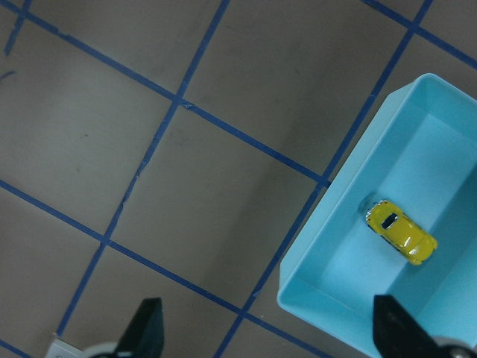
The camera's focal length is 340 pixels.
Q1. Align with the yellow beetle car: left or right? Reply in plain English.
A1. It's right for the yellow beetle car.

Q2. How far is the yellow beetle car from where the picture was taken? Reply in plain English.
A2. The depth is 18.3in.

